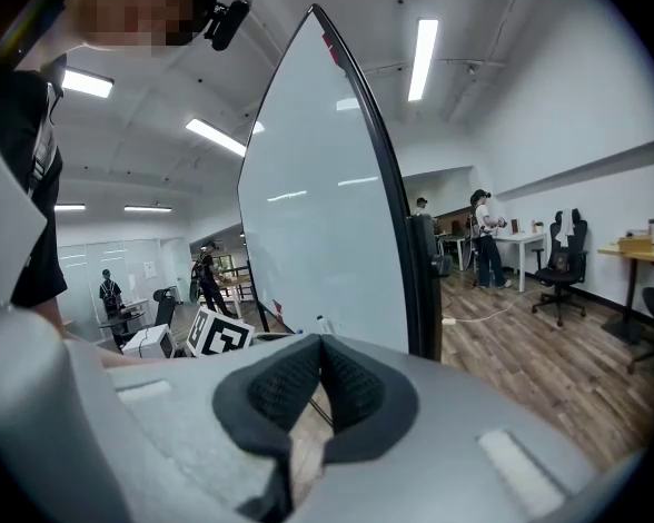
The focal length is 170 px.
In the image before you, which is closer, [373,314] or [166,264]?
[373,314]

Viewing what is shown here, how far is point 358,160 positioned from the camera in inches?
8.29

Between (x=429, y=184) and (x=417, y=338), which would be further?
(x=429, y=184)

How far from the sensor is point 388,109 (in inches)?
109.15

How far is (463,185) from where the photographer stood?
347.4 cm

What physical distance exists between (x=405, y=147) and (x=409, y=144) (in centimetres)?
14.5

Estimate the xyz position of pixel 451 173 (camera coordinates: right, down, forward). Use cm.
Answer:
(326.8, -226.2, 347.2)

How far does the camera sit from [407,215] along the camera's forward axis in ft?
0.58

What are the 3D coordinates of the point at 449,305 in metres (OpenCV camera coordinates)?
(2.080, 0.764, 2.457)

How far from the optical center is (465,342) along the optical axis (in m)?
1.56

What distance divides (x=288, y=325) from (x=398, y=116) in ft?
15.51

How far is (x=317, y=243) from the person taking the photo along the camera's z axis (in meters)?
0.34

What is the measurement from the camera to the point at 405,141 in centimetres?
319.9

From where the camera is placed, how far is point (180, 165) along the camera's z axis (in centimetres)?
280.8

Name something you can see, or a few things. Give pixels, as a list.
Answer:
- walls (598, 114)

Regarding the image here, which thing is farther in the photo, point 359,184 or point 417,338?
point 359,184

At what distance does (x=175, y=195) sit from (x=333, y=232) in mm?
6249

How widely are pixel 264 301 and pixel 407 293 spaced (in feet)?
3.26
